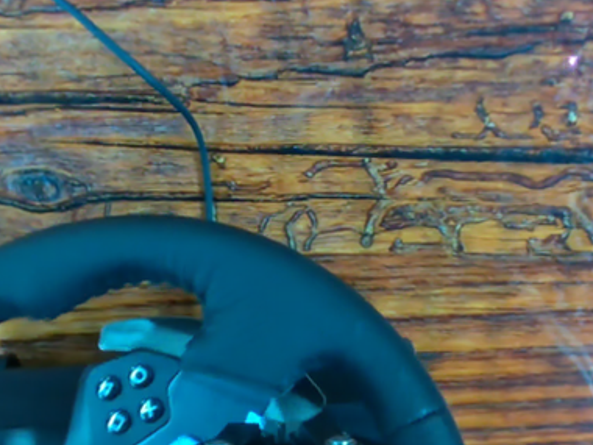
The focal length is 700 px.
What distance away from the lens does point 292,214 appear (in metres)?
0.386

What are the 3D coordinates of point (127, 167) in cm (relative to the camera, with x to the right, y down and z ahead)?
(-8.9, -2.9, 37.1)

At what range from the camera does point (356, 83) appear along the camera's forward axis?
354mm

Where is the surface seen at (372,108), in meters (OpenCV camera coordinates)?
(0.038, -0.057, 0.360)

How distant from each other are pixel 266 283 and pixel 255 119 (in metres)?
0.106

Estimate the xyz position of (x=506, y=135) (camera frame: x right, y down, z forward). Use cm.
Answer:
(10.8, -4.5, 36.8)

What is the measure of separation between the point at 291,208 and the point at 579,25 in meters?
0.167

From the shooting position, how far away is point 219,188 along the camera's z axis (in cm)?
37.7

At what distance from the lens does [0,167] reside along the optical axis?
0.369 meters

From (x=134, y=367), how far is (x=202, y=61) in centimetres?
15.2

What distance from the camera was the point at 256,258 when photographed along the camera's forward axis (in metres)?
0.290

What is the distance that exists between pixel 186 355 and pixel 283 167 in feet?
0.414

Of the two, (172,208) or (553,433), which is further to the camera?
(553,433)

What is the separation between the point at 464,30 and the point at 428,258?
125 mm

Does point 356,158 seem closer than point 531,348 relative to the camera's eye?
Yes

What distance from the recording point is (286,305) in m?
0.285

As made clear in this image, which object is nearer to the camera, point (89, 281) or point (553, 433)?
point (89, 281)

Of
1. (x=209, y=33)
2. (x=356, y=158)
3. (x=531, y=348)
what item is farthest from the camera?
(x=531, y=348)

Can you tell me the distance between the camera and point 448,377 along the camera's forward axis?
43.9 cm

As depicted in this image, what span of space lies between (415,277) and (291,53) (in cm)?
14.6

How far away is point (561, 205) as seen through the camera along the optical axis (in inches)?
15.25

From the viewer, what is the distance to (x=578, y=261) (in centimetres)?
40.4

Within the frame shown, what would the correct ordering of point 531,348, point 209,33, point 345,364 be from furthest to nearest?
point 531,348 > point 209,33 > point 345,364
